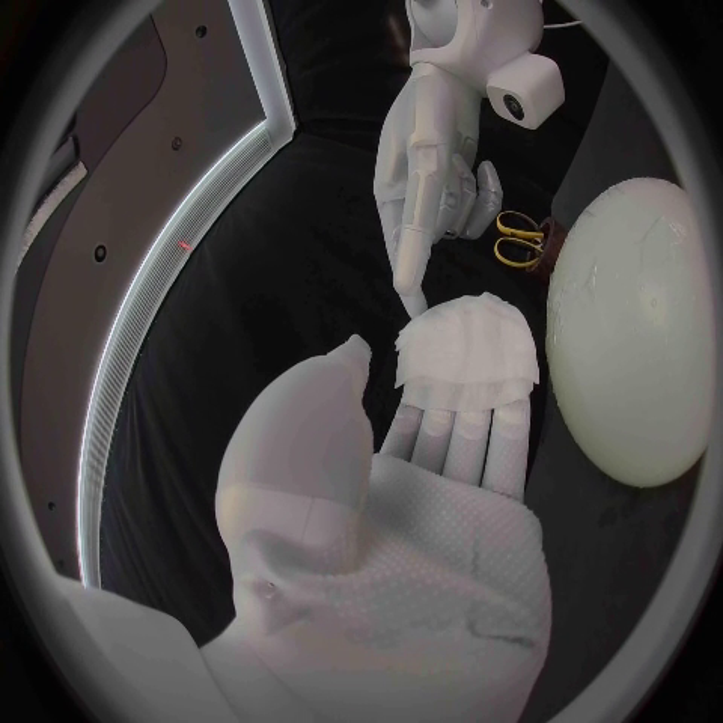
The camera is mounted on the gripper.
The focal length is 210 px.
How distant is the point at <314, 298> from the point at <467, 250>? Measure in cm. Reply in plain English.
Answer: Estimated: 57.3 cm.
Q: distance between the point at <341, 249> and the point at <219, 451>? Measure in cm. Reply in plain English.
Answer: It comes to 77.7 cm.
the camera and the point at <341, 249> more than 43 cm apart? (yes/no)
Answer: Yes.
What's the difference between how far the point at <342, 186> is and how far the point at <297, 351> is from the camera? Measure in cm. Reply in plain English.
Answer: Depth difference is 17.1 cm.
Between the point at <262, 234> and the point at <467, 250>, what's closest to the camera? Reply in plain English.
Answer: Looks like the point at <467, 250>.
